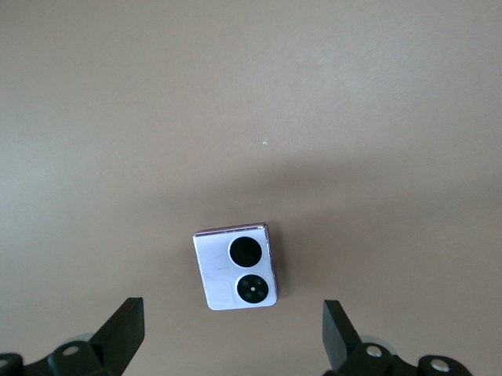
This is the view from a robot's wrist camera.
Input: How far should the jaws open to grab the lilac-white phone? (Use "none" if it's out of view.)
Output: 73 mm
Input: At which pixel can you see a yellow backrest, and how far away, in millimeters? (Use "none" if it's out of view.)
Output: none
